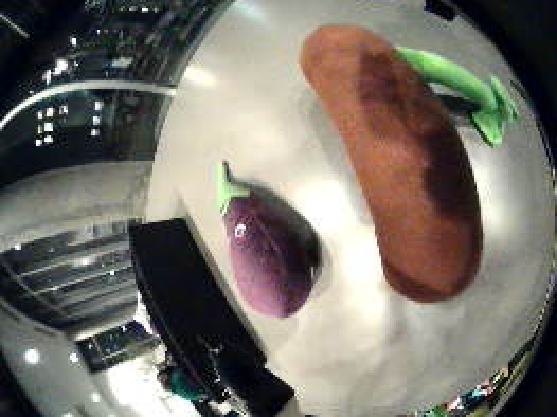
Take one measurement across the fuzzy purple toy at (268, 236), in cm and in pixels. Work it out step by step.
Physical size ~ 8.9 cm
Edges: (229, 245), (306, 228)
Size in the image = sqrt((306 - 229)**2 + (245 - 228)**2) = 79 px
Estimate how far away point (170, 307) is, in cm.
23.5
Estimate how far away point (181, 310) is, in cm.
24.6
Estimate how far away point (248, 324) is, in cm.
29.2
